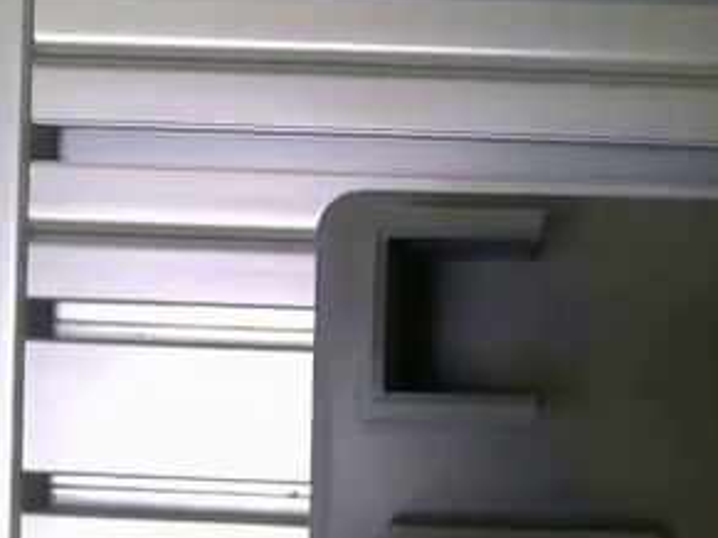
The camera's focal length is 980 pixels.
Operator: What's the z-distance of the spot at pixel (x=450, y=193) from the camera? A rough figure will do. Answer in a sentence.
Robot: The z-distance from the camera to the spot at pixel (x=450, y=193) is 22 cm.
Operator: distance from camera to the spot at pixel (x=206, y=156)? A rough figure will do. Answer in a sentence.
Robot: The distance between the camera and the spot at pixel (x=206, y=156) comes out to 23 cm.
Operator: What's the depth of the spot at pixel (x=470, y=252) in this frame? A rough figure will do. Answer in a sentence.
Robot: The spot at pixel (x=470, y=252) is at a depth of 21 cm.
Operator: Guess how far the spot at pixel (x=282, y=33) is from the lens. A rough figure will do. Answer in a sentence.
Robot: Seen from the camera, the spot at pixel (x=282, y=33) lies at a depth of 23 cm.
Operator: Camera distance of the spot at pixel (x=541, y=30)? A rough figure will do. Answer in a sentence.
Robot: The z-distance from the camera to the spot at pixel (x=541, y=30) is 22 cm.
